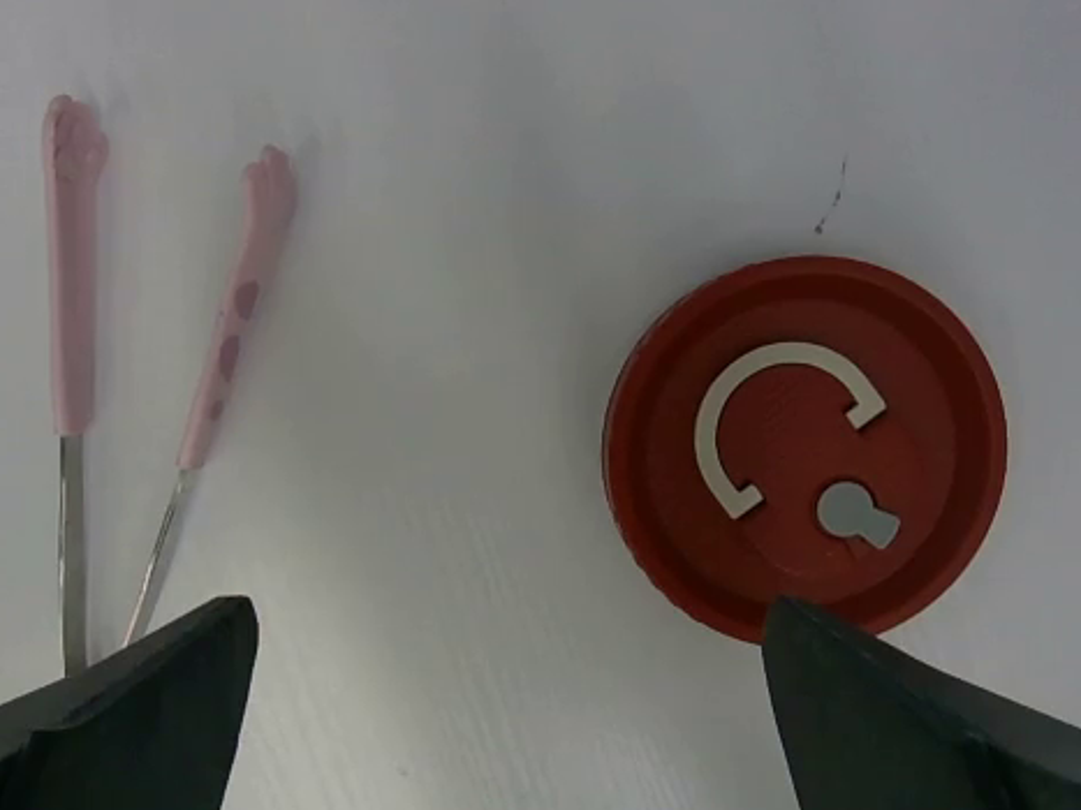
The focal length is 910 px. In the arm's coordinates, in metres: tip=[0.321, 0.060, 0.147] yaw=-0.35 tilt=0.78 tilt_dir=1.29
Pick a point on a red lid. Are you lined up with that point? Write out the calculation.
Red lid: pixel (809, 417)
Where the gripper would land, going straight down: (542, 525)
Error right in the picture ~ 0.078 m
Error up in the picture ~ 0.033 m
Picture right, in the arm's axes = (cos(yaw), sin(yaw)) = (cos(-0.35), sin(-0.35)) = (0.939, -0.343)
Picture up, in the arm's axes = (-sin(yaw), cos(yaw)) = (0.343, 0.939)
Move = error right * picture right + error up * picture up = 0.078 * (0.939, -0.343) + 0.033 * (0.343, 0.939) = (0.085, 0.004) m
Goal = tip + move = (0.321, 0.060) + (0.085, 0.004) = (0.406, 0.064) m
Length of the move = sqrt(0.085**2 + 0.004**2) = 0.085 m
Lined up (within 0.02 m)? 0.085 >= 0.02, so no
